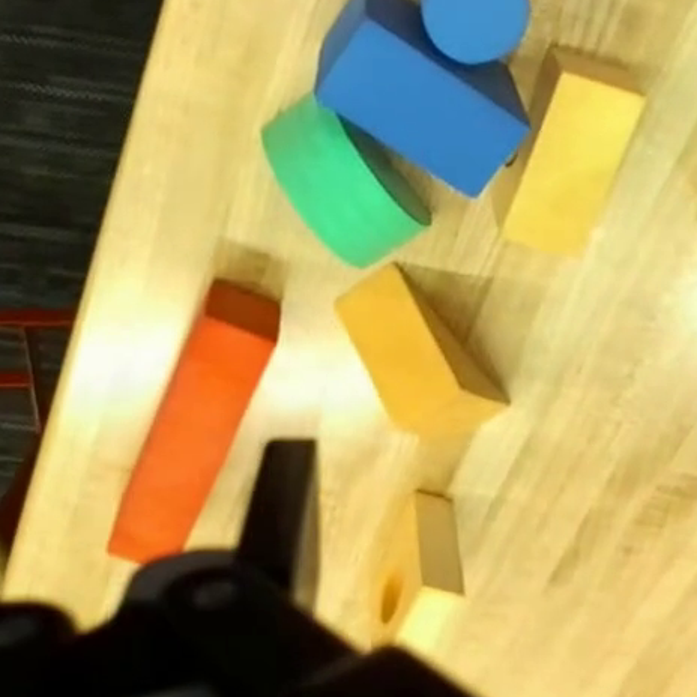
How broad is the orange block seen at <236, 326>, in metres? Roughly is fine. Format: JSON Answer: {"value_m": 0.04}
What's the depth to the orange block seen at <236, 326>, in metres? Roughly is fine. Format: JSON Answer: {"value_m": 0.50}
